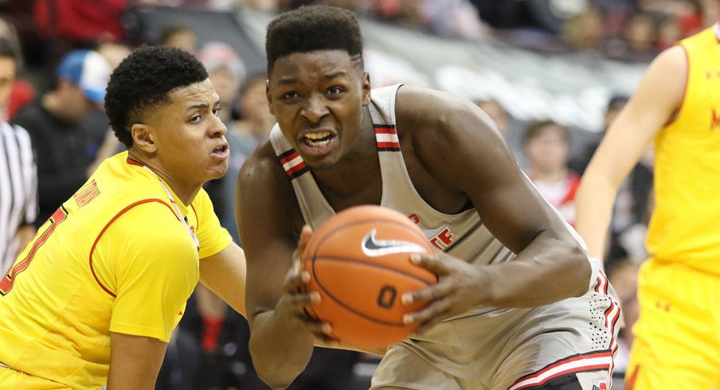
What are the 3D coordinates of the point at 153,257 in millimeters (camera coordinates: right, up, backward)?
(-702, -212, -6934)

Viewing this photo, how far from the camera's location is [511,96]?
75.9 ft

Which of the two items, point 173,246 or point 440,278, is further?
point 173,246

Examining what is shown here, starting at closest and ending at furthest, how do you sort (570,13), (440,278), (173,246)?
1. (440,278)
2. (173,246)
3. (570,13)

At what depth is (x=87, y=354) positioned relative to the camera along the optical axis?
729 centimetres

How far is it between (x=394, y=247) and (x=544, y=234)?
90 centimetres

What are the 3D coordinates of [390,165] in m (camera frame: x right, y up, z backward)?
(0.11, 0.11, -7.18)

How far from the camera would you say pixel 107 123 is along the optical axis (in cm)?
1416

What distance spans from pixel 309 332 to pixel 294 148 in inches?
44.9

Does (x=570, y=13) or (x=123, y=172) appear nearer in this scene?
(x=123, y=172)

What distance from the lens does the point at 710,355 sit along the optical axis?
8562 mm

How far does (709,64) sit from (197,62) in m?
2.56

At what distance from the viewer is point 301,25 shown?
6766mm

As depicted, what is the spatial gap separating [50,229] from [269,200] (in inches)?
32.2

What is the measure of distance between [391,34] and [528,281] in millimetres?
16206

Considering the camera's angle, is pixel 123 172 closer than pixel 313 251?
No

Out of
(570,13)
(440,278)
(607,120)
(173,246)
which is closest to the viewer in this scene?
(440,278)

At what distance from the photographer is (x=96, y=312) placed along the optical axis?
7.19 m

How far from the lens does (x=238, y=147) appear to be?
14.2 meters

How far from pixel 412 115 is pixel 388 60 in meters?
14.1

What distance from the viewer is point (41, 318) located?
23.5 ft

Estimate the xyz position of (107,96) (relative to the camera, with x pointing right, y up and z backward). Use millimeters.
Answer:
(-960, 373, -7746)

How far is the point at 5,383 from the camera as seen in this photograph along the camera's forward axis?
7.09 metres
